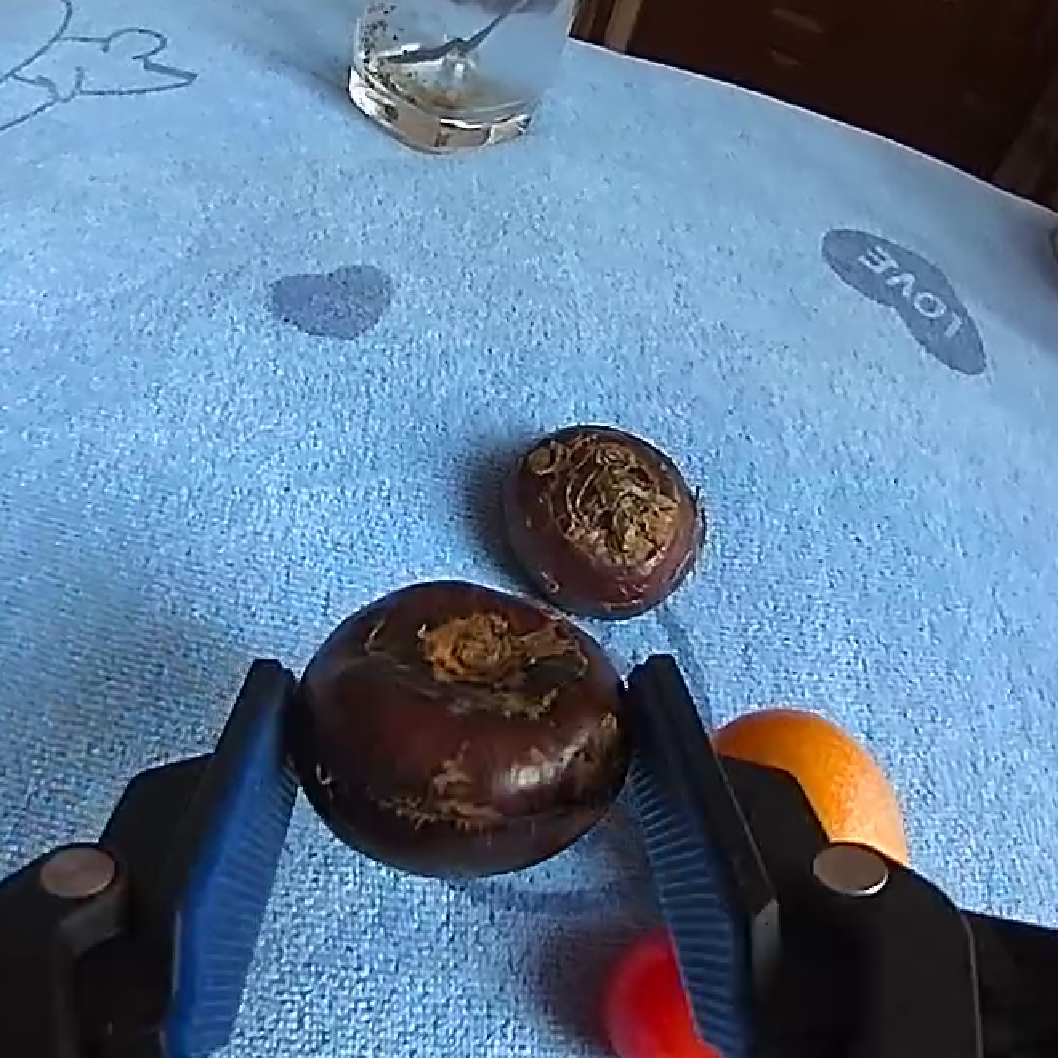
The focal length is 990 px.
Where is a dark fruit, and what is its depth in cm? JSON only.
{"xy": [459, 744], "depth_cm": 10.2}
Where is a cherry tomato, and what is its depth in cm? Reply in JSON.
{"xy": [646, 1012], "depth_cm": 12.0}
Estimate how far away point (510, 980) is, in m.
0.136
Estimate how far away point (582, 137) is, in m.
0.354
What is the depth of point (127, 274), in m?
0.229
